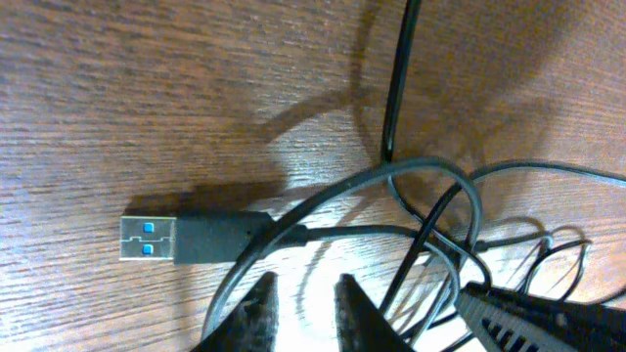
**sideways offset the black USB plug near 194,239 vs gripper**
Probably 1.3 inches left.

